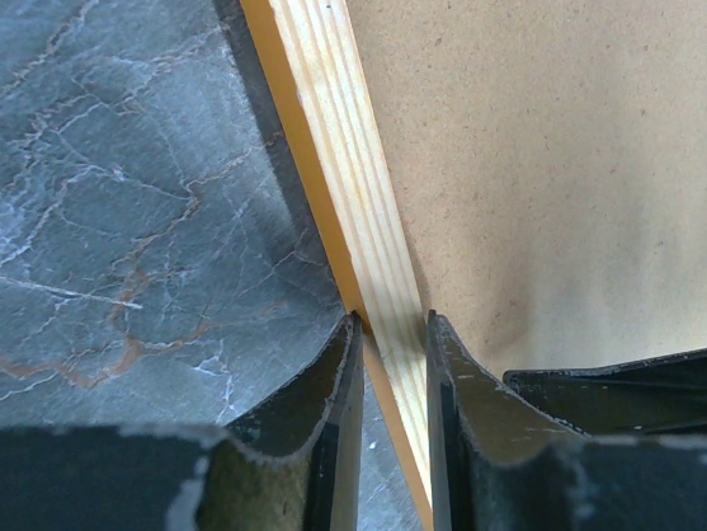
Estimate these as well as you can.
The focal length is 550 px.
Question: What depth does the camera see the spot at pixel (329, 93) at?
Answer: 11.1 cm

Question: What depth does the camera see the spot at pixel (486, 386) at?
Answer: 9.3 cm

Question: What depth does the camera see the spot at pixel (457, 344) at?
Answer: 11.9 cm

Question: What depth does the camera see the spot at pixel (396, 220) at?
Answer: 13.1 cm

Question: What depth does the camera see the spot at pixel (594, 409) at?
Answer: 15.4 cm

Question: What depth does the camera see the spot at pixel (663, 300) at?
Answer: 21.9 cm

